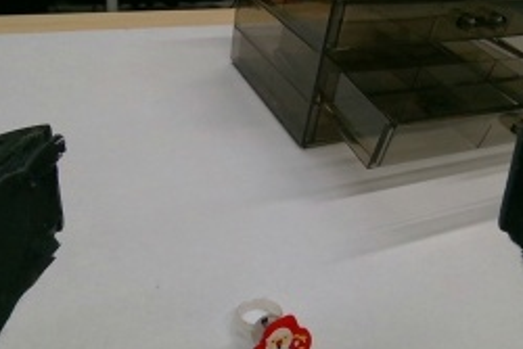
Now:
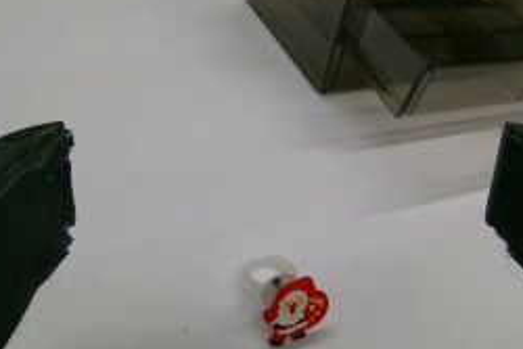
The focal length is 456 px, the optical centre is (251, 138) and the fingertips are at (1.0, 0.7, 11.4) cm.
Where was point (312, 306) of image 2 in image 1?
[296, 342]
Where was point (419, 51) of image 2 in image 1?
[383, 109]
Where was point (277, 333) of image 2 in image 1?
out of view
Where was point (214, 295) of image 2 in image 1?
[210, 337]
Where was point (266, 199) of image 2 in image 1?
[253, 247]
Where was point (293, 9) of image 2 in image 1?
[274, 72]
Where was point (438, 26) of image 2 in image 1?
[404, 82]
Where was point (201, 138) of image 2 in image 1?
[192, 193]
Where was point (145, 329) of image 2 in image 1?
out of view
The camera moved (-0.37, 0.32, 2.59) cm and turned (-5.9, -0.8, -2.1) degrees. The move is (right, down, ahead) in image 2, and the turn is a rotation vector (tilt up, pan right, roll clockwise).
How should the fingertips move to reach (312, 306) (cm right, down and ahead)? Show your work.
Same point in image 1: (296, 342)
Lens distortion: small
Corrected for the turn = (296, 342) rotated by (5.9, 0.8, 2.1) degrees = (294, 290)
Parallax in x = 294 - 312 = -18 px
Pixels from centre = 294 - 251 = 43 px
Depth = (focal length * move right - pixels from centre * move ahead) / parallax = (456 * (-0.37) - 43 * 2.59) / (-18) = (-168.72 - 111.37) / (-18) = -280.09 / (-18) = 15.6 cm
Right of the camera = (x - centre x) * depth / focal length = (312 - 251) * 15.6 / 456 = 2.1 cm
Down from the camera = (y - centre y) * depth / focal length = (306 - 138) * 15.6 / 456 = 5.7 cm
From the fingertips = (right, down, depth) - fingertips = (2.1, 5.7, 15.6) - (1.0, 0.7, 11.4) = (1.1, 5.0, 4.2) cm
If I closed now, would that point be between the fingertips? no
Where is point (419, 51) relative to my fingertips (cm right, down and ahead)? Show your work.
Same point in image 1: (383, 109)
Lens distortion: small
Corrected for the turn = (383, 109) rotated by (5.9, 0.8, 2.1) degrees = (393, 66)
Parallax in x = 393 - 419 = -26 px
Pixels from centre = 393 - 251 = 142 px
Depth = (focal length * move right - pixels from centre * move ahead) / parallax = (456 * (-0.37) - 142 * 2.59) / (-26) = (-168.72 - 367.78) / (-26) = -536.5 / (-26) = 20.6 cm
Right of the camera = (x - centre x) * depth / focal length = (419 - 251) * 20.6 / 456 = 7.6 cm
Down from the camera = (y - centre y) * depth / focal length = (51 - 138) * 20.6 / 456 = -3.9 cm
From the fingertips = (right, down, depth) - fingertips = (7.6, -3.9, 20.6) - (1.0, 0.7, 11.4) = (6.6, -4.6, 9.2) cm
If I closed now, would that point be between the fingertips? no
